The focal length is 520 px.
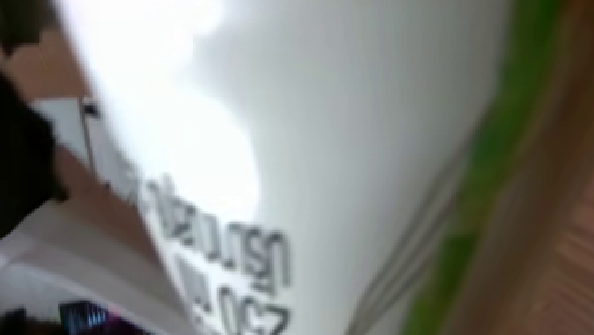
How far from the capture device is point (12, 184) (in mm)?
256

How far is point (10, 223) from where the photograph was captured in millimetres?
268

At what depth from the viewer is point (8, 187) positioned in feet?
0.838

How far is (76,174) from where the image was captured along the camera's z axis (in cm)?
29.6

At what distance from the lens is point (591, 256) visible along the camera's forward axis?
0.256 meters

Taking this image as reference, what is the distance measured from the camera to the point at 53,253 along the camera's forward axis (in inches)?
11.84

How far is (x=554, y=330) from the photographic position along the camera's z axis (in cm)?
28.7

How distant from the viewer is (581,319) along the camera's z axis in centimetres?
26.9

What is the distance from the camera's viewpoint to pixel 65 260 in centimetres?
30.7
